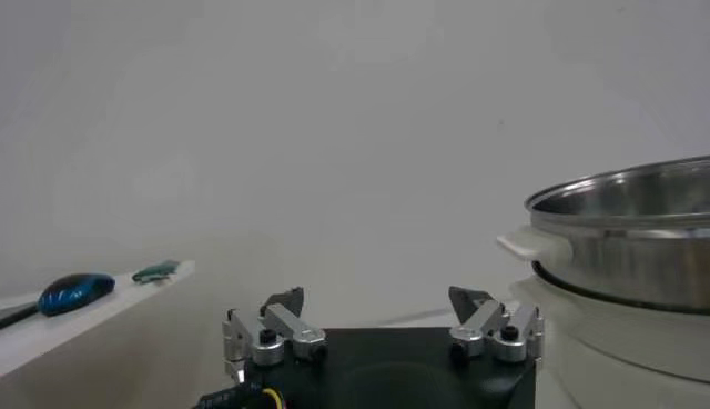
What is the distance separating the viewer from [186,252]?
0.665 m

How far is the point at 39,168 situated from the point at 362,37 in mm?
613

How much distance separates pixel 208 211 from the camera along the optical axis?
65.5 centimetres

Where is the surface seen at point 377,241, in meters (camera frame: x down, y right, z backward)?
(0.062, 0.035, -0.671)

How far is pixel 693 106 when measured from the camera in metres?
0.616

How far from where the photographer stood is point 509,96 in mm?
630

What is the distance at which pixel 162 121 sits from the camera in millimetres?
630

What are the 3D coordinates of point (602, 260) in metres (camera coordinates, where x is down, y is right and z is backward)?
(0.043, 0.199, -0.294)

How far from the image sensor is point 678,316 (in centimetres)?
26.1

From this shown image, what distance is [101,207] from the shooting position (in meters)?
0.651

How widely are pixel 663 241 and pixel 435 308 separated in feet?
1.555

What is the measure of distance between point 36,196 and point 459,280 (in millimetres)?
786

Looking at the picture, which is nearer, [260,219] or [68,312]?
[68,312]

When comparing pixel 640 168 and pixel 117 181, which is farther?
pixel 117 181

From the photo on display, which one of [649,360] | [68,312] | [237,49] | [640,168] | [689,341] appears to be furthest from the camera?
[237,49]

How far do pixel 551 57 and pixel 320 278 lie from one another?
0.563 meters

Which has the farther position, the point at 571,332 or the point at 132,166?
the point at 132,166

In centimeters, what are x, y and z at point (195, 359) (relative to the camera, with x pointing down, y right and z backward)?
(29.6, -31.9, -70.8)

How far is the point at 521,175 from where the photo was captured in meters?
0.649

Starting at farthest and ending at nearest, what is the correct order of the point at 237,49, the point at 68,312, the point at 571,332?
the point at 237,49 → the point at 68,312 → the point at 571,332

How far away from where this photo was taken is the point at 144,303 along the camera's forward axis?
0.688m

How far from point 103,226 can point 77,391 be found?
0.353 metres

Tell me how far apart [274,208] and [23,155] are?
0.449 m
